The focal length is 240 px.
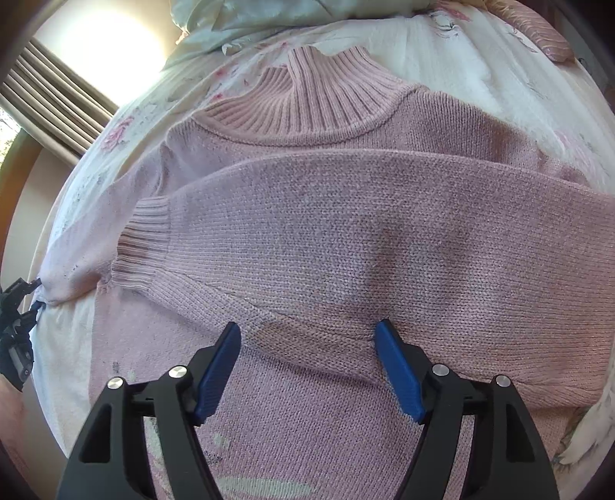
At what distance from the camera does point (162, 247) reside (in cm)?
16.7

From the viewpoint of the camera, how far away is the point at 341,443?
9.7 centimetres

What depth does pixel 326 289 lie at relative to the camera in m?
0.122

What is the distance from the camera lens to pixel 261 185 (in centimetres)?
13.0

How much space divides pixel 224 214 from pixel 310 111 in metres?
0.095

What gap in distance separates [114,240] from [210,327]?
17.3 cm

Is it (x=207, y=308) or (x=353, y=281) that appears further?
(x=207, y=308)

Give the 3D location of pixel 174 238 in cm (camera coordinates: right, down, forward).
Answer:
(-10.6, -1.9, 16.6)

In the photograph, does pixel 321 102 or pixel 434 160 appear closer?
pixel 434 160

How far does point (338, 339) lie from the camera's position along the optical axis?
0.114 metres

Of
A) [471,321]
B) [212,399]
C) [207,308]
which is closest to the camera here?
[212,399]

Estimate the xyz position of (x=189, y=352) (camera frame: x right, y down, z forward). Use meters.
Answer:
(-0.081, 0.062, 0.138)

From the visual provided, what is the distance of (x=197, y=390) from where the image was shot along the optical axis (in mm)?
65

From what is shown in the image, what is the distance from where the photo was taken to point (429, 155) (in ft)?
0.341

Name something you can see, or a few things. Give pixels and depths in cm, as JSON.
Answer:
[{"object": "pink knit sweater", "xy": [346, 239], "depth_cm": 11.7}]

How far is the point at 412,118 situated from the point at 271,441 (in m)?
0.204

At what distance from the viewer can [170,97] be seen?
1.022 feet
